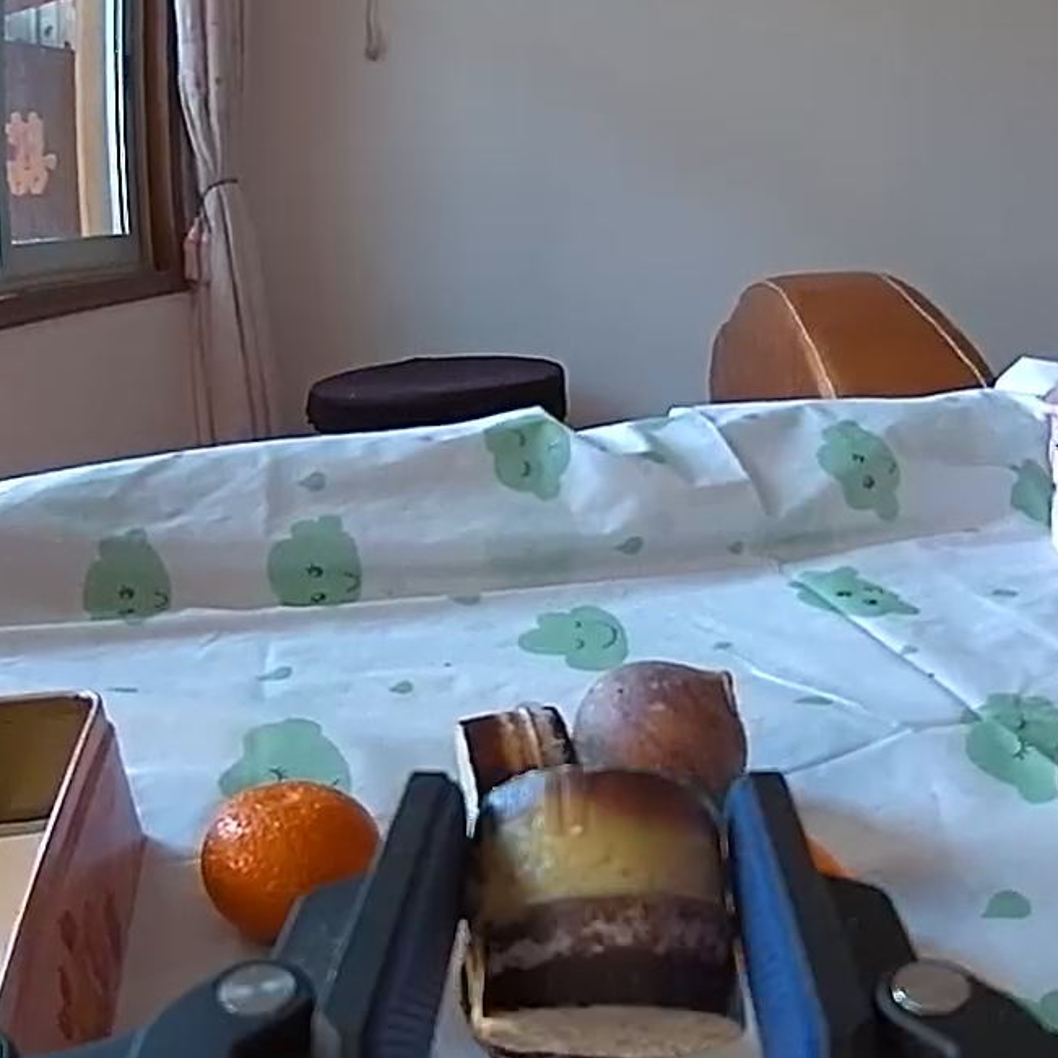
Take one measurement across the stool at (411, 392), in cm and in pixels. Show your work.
Physical size ≈ 57.1 cm
Edge pixels: (308, 399), (564, 384)
Size in the image = √((564 − 308)² + (399 − 384)²) = 256 px
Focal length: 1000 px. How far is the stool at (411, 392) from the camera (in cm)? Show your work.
Distance from the camera = focal length × physical size ÷ size in the image = 1000 × 57.1 ÷ 256 = 223.0 cm
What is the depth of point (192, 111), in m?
2.078
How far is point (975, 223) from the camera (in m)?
2.441
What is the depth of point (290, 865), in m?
0.218
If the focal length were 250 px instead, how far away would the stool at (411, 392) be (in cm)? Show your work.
Distance from the camera = focal length × physical size ÷ size in the image = 250 × 57.1 ÷ 256 = 55.8 cm
